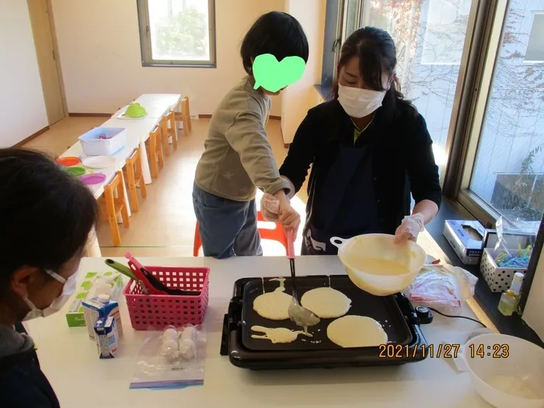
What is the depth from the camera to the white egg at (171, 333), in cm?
106.4
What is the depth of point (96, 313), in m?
1.048
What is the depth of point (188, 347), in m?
1.017
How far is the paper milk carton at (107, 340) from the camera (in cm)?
101.3
